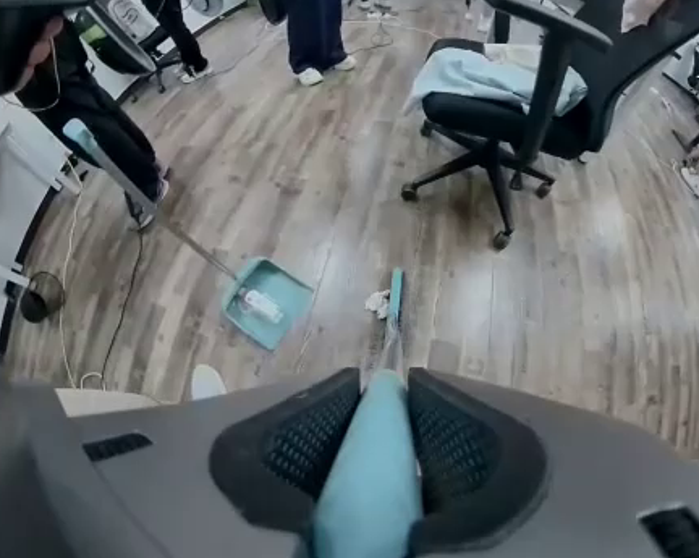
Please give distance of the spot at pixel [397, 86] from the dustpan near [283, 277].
126.8 centimetres
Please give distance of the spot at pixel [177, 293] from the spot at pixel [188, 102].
146.5 centimetres
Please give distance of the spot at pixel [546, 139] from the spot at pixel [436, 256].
51.6 centimetres
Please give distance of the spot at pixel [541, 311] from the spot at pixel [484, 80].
77.7 centimetres
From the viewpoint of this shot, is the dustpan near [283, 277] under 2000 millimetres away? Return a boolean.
true
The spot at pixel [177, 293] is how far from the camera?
92.1 centimetres
